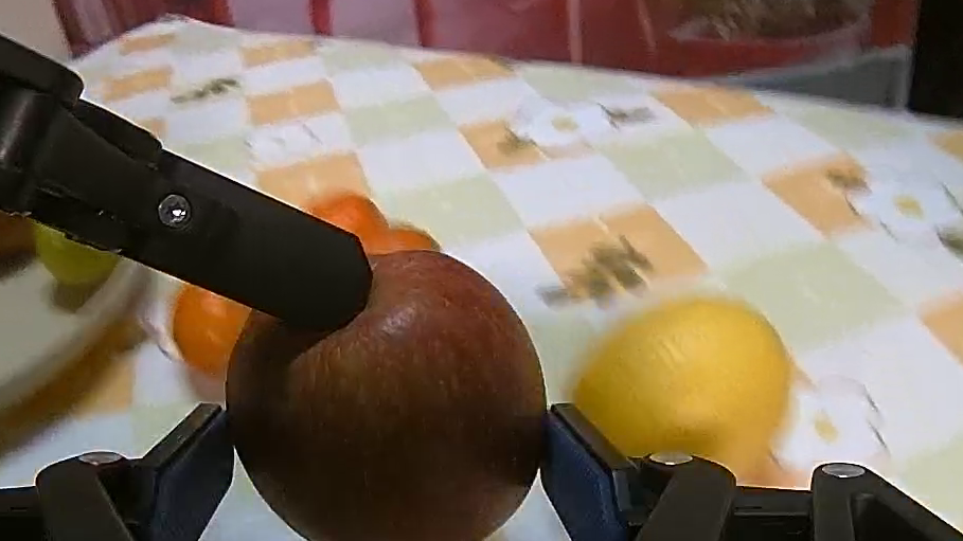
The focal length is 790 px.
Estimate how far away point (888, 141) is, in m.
0.34
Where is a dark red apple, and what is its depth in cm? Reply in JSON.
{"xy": [396, 433], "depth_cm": 12.0}
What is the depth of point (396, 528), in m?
0.12
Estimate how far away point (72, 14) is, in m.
0.89
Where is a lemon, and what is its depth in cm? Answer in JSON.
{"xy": [696, 376], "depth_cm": 18.0}
